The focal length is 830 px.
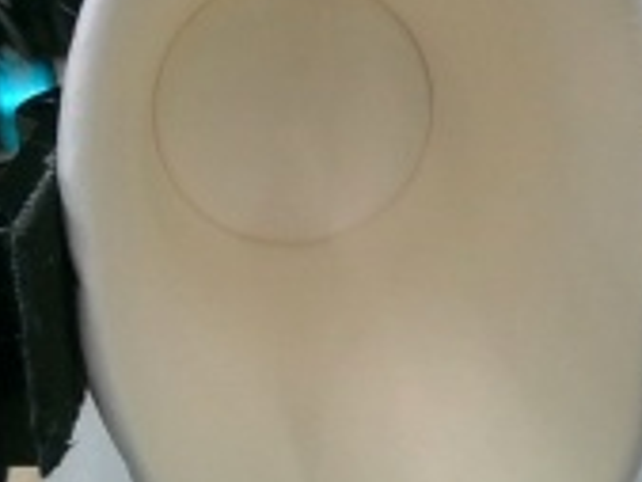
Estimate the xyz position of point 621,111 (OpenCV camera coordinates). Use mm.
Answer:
(34, -15, 95)

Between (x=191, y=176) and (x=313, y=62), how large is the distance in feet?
0.10

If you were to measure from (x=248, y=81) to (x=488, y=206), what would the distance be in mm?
47

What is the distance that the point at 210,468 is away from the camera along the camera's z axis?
0.10m

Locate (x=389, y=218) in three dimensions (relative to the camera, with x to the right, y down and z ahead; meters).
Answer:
(0.012, -0.004, 0.152)

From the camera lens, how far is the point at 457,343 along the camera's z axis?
0.12 m

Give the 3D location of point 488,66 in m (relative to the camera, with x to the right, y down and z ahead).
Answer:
(0.024, -0.025, 0.119)

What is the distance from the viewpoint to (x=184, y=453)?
3.66 inches

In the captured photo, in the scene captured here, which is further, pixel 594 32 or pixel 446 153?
pixel 446 153

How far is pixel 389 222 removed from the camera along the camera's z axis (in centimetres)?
15.2

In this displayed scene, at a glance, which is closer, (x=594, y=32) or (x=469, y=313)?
(x=594, y=32)

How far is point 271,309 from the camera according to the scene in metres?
0.14

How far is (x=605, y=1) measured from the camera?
9.1 centimetres

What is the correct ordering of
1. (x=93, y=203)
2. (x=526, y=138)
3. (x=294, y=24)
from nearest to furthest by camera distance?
(x=93, y=203), (x=526, y=138), (x=294, y=24)

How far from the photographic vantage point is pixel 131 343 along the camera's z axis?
89 millimetres

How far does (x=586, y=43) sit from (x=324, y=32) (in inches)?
2.07

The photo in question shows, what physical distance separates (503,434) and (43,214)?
62 millimetres

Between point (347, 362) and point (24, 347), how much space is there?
60mm

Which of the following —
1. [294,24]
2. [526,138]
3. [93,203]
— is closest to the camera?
[93,203]

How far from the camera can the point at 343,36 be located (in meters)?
0.14

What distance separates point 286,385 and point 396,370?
17 mm

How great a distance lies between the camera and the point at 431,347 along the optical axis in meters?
0.13

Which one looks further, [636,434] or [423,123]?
[423,123]
